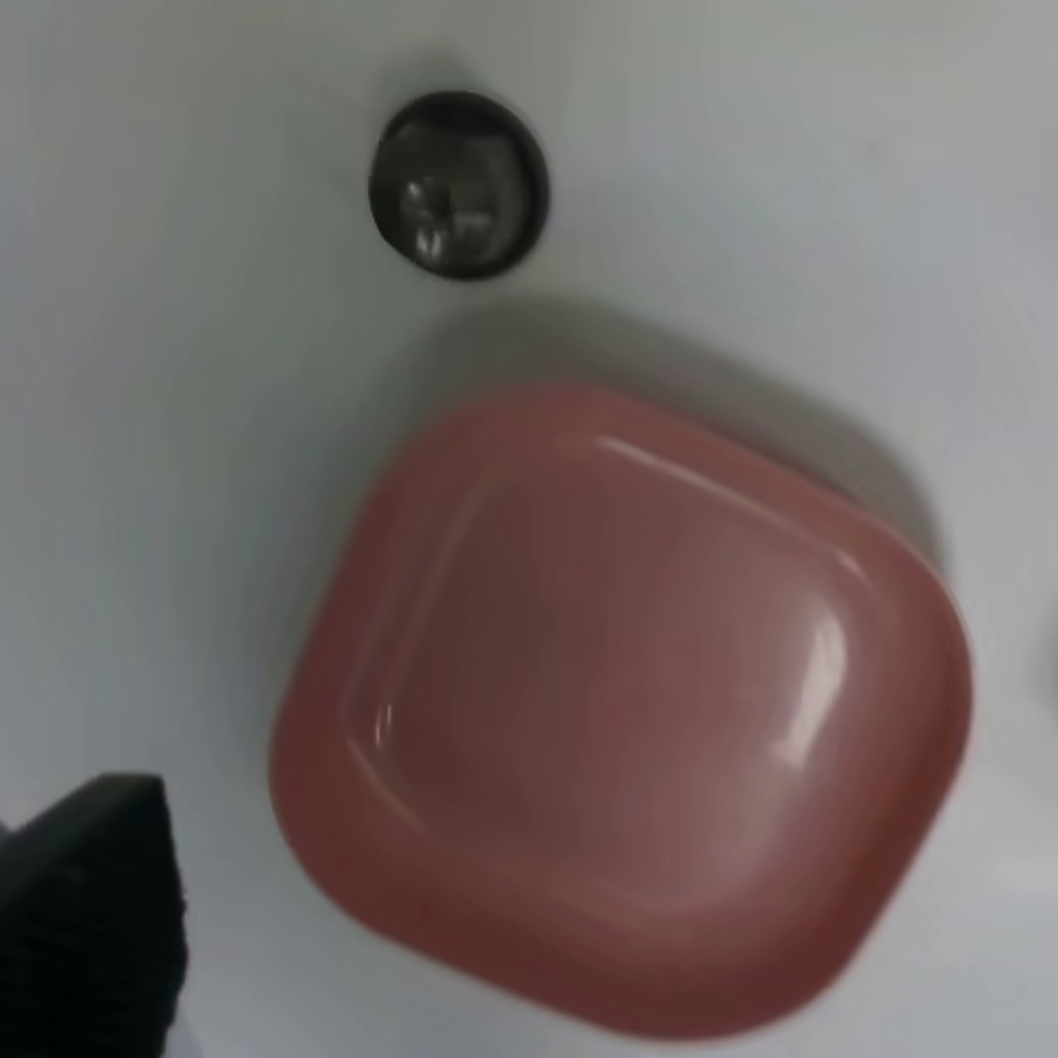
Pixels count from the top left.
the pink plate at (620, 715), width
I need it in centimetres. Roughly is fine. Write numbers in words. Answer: thirteen centimetres
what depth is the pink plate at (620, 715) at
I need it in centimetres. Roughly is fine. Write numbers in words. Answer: twenty-nine centimetres
